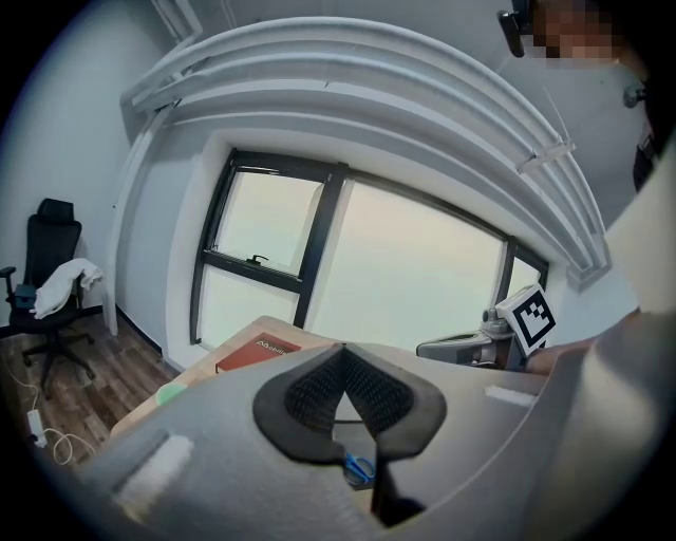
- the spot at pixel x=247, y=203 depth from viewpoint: 107.4cm.
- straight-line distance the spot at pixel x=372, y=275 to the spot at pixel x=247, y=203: 108.1cm.
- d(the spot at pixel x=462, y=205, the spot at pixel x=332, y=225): 100.0cm.
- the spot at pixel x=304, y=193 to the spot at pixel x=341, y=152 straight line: 37.9cm.
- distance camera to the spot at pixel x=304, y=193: 106.6cm.
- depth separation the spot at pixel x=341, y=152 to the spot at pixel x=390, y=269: 23.1cm.
